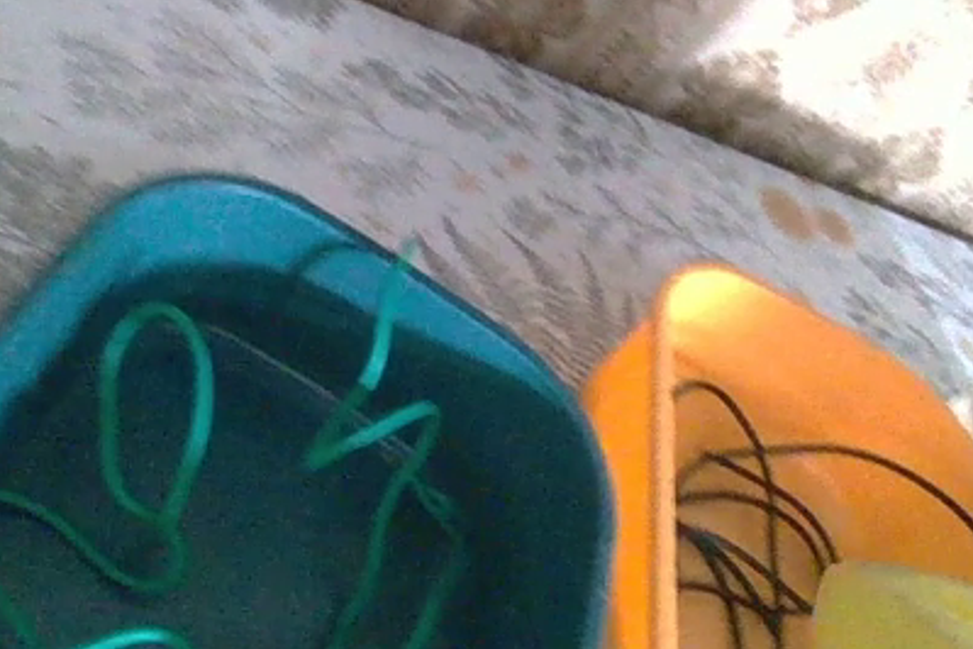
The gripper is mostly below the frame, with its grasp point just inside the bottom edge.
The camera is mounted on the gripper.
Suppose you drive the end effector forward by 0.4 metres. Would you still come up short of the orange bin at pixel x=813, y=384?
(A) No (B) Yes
A
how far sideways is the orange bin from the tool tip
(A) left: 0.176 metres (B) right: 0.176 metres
B
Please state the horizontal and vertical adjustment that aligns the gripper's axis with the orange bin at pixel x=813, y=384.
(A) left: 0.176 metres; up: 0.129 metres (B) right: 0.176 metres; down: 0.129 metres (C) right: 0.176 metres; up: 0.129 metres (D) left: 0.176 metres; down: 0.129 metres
B
